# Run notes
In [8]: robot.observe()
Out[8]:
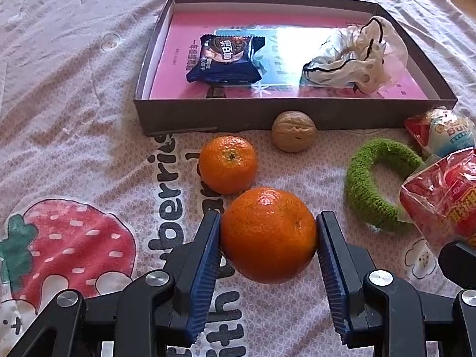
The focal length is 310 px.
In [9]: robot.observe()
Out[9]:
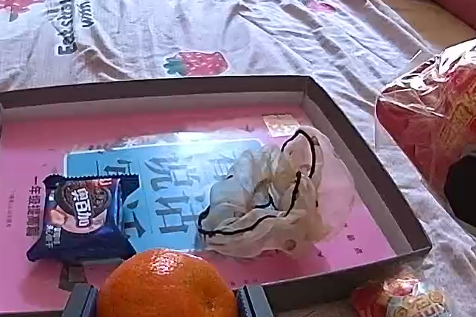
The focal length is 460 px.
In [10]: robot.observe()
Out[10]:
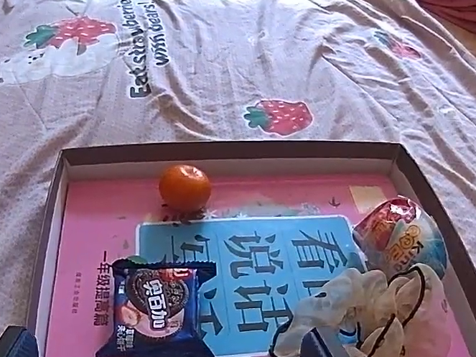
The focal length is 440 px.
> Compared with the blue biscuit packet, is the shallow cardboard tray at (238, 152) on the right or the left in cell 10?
Right
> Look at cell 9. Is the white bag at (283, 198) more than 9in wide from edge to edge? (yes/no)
No
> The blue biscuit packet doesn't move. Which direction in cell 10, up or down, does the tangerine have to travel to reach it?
Down
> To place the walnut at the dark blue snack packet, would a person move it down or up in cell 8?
Up
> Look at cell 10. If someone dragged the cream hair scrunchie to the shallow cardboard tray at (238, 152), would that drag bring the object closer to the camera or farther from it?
Farther
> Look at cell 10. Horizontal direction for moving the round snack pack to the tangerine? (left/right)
Left
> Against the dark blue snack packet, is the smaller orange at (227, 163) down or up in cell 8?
Down
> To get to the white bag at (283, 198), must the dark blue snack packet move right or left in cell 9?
Right
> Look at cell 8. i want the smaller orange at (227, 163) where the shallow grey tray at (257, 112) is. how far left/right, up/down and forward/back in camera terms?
0.7in to the right / 1.5in up / 1.7in forward
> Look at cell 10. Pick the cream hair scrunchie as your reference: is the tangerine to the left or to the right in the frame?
Left
